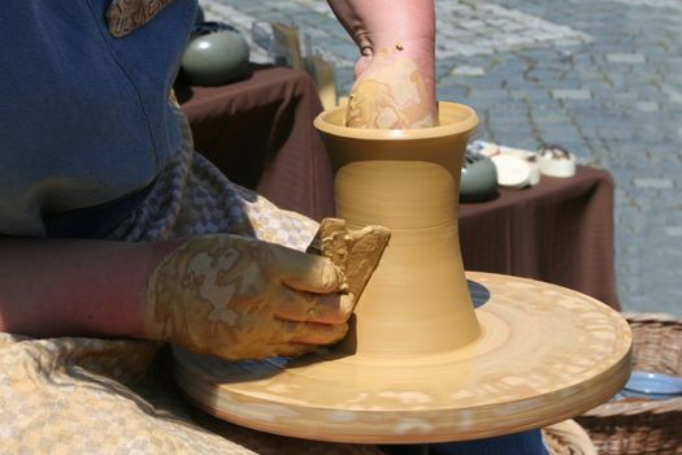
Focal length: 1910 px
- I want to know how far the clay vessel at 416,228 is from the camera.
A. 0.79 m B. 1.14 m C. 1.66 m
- C
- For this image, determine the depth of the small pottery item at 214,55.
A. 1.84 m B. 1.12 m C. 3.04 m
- C
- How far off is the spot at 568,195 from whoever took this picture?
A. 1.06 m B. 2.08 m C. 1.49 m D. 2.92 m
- D
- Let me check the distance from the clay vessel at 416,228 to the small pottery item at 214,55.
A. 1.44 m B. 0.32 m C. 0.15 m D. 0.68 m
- A
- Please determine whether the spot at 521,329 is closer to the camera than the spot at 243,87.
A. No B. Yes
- B
